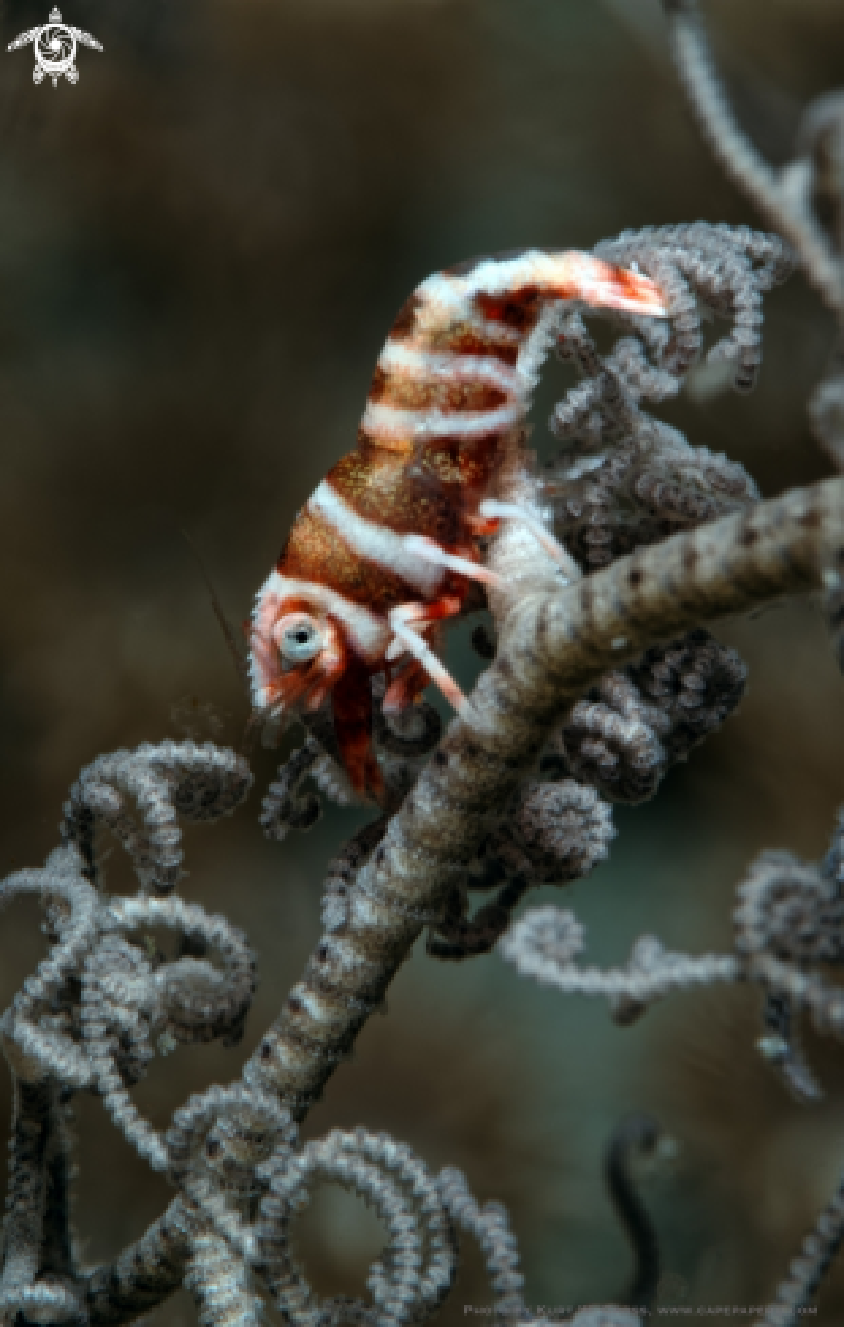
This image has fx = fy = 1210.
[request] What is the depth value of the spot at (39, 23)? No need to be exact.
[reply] 4 cm
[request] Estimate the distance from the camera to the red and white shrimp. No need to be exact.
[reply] 3 cm
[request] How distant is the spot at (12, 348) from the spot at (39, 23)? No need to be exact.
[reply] 1 cm
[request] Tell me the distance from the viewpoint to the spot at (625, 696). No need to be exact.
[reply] 3 cm
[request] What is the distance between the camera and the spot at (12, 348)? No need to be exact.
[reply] 4 cm
